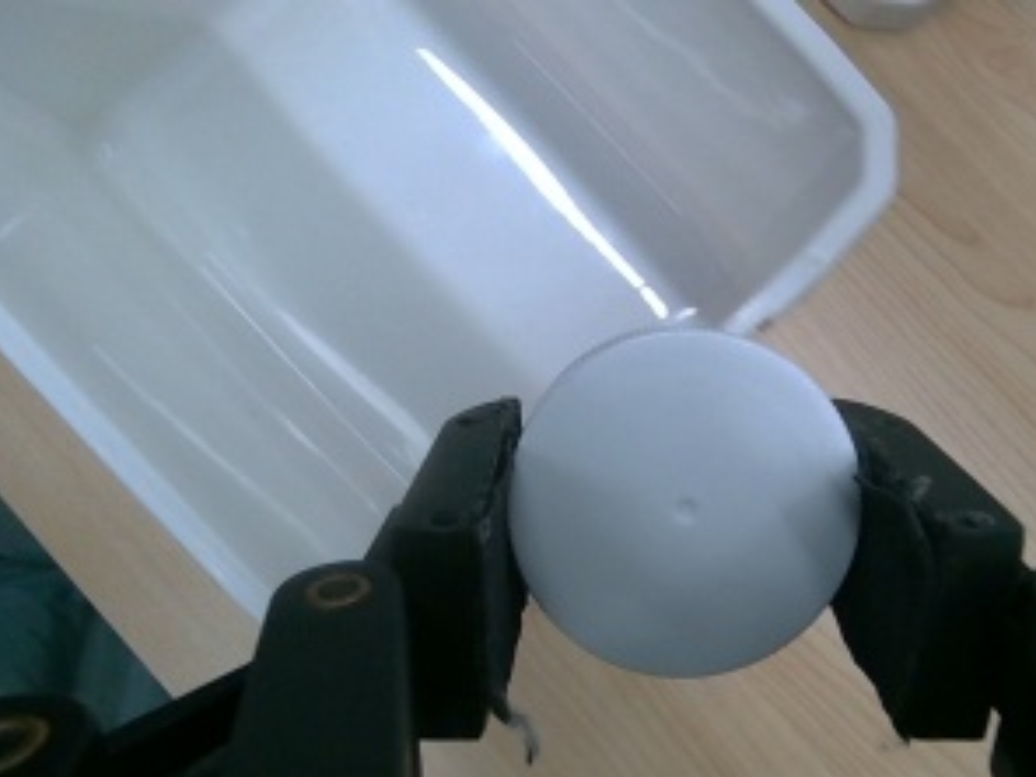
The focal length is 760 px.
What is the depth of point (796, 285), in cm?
16.3
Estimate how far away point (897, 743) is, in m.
0.287
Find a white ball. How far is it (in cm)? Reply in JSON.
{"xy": [680, 484], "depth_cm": 8.5}
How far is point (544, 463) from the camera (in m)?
0.087
